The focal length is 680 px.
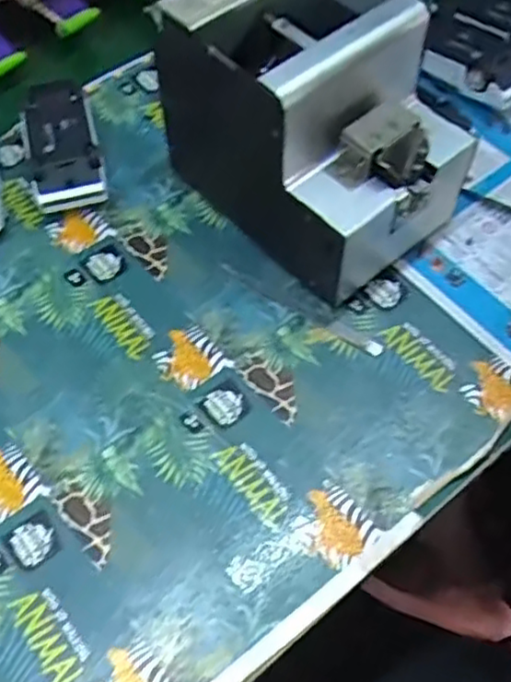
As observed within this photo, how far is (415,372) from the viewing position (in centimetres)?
45.0

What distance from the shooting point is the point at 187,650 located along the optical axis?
1.199ft

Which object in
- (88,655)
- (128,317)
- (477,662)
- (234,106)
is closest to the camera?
(88,655)

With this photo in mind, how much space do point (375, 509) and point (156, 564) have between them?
0.432ft

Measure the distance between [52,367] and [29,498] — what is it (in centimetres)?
9.1

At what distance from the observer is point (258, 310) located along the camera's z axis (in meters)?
0.478

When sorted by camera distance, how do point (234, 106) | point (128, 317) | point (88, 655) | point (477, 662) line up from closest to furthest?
point (88, 655), point (234, 106), point (128, 317), point (477, 662)

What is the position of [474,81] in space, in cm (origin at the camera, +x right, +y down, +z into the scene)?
(18.2, -21.5, 57.2)

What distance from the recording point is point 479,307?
0.480 m

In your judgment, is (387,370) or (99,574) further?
(387,370)

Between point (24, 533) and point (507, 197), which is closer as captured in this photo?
point (24, 533)

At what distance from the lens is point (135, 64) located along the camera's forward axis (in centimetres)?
61.4

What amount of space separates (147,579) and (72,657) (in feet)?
0.182

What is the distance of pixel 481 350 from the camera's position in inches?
18.19

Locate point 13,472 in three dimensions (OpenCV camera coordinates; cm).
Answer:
(-15.0, 8.1, 42.0)

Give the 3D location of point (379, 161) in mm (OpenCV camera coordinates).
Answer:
(75, -109, 417)

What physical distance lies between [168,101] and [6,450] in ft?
0.860

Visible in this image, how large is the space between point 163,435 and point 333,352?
127mm

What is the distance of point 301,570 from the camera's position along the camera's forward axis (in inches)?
15.20

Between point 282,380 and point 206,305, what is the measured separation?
7.9cm

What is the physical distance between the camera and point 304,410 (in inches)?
17.26

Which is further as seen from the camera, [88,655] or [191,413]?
[191,413]

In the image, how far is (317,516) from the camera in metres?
0.401
